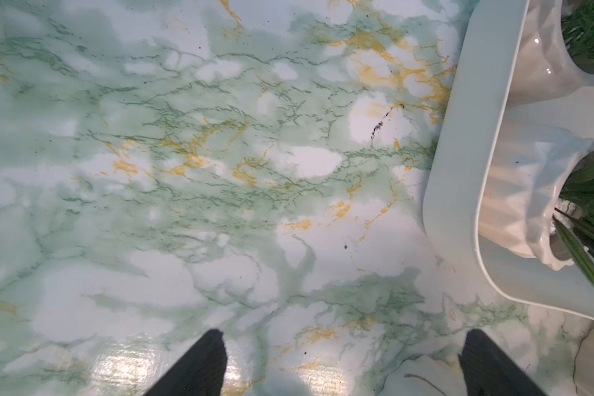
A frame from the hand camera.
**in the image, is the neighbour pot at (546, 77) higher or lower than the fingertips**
higher

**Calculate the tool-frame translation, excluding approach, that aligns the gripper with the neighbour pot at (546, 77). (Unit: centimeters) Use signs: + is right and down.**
[15.5, -4.5]

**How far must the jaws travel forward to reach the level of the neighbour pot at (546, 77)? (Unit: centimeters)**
17.0

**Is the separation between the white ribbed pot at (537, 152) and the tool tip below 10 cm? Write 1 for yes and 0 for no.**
0

